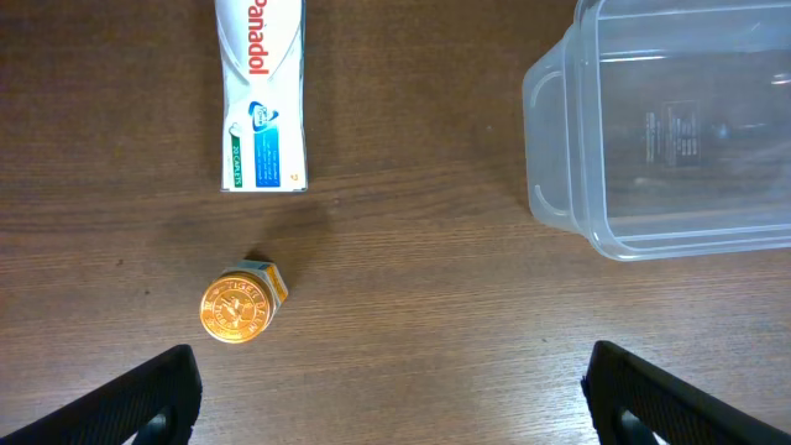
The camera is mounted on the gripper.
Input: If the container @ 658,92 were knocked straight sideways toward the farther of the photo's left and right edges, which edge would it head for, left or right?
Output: Left
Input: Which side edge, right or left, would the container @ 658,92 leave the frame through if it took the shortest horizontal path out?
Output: Right
